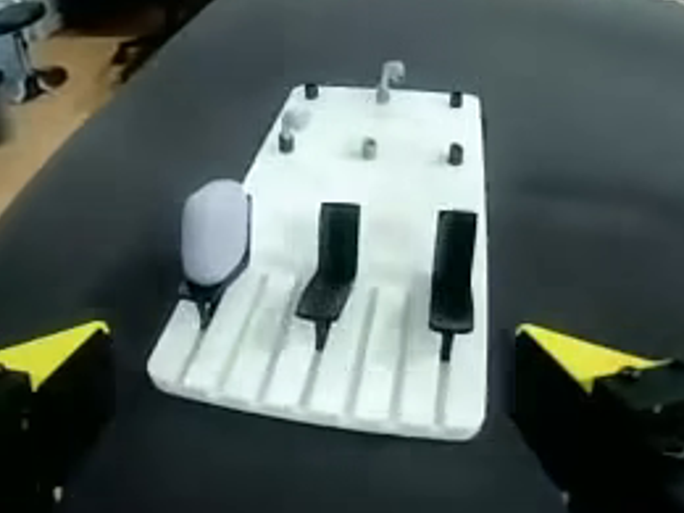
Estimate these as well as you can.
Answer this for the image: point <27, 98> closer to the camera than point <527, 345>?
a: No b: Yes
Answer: a: No
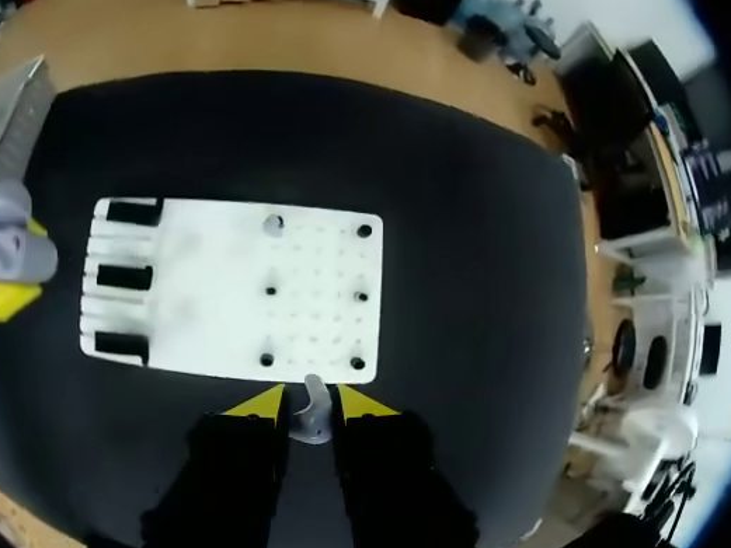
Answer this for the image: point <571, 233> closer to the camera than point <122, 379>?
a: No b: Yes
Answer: a: No
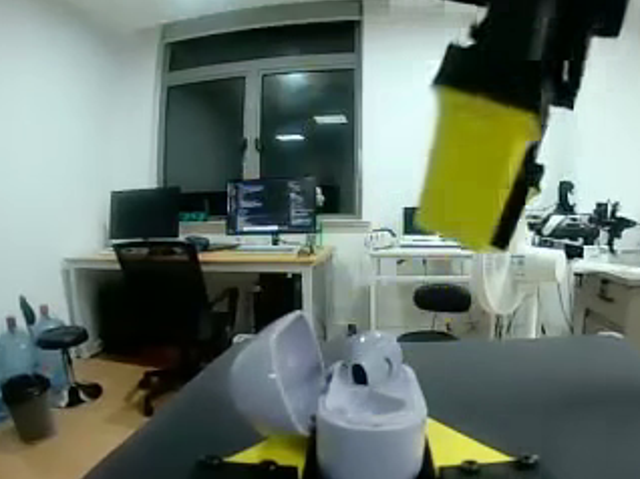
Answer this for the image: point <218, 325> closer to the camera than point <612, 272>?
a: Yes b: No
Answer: b: No
